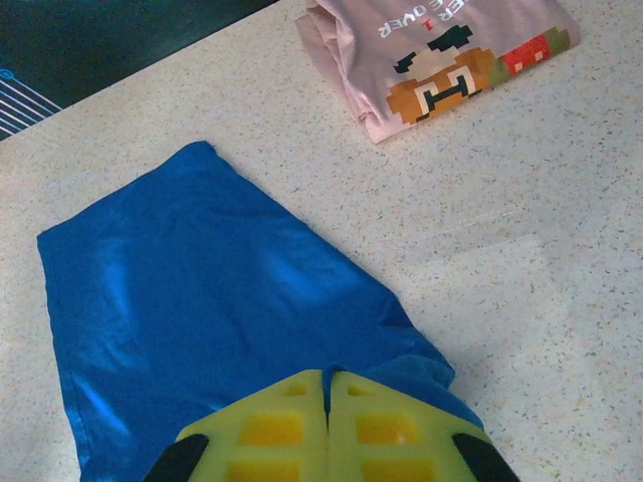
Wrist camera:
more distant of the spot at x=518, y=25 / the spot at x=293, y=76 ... The spot at x=293, y=76.
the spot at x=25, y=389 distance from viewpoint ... 19.7 inches.
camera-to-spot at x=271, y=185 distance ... 17.9 inches.
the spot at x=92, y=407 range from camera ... 17.9 inches.
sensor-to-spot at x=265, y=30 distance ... 20.5 inches.
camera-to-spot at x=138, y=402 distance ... 17.1 inches.
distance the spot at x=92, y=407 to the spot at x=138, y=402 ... 2.6 inches.
